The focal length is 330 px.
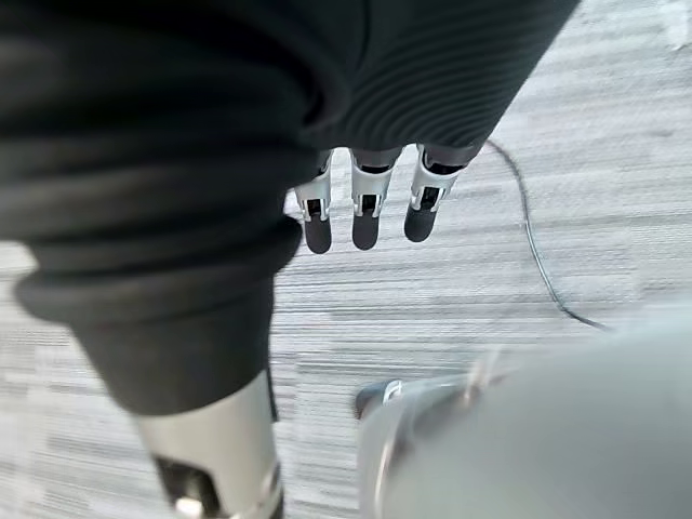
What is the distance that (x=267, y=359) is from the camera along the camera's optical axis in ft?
0.230

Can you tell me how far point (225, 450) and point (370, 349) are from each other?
0.520 meters

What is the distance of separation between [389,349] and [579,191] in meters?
0.399

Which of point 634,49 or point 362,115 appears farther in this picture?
point 634,49

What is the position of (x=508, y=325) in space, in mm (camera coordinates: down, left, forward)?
(83, -271, 519)

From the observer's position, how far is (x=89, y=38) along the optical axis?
3.6cm

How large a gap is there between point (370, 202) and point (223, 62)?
0.136 metres

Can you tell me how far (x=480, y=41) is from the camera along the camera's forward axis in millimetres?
61

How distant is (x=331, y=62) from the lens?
5.5cm

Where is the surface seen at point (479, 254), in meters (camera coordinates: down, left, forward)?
(-0.032, -0.238, 0.550)

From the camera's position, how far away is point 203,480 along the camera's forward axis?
6.3cm

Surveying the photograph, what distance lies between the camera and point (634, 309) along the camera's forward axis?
481mm

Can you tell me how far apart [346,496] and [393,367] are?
0.218 m

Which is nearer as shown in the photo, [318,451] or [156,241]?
[156,241]

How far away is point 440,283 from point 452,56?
0.521m

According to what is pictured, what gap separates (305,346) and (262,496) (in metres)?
0.536

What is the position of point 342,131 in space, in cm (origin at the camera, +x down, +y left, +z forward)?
(-3.5, -0.1, 8.0)

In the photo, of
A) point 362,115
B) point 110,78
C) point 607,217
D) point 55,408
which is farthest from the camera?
point 55,408

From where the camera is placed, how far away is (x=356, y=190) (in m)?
0.174

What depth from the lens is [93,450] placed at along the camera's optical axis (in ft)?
2.234

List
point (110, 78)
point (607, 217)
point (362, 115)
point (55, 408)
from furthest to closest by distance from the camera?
point (55, 408), point (607, 217), point (362, 115), point (110, 78)

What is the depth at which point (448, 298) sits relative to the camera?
21.66 inches

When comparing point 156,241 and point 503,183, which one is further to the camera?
point 503,183
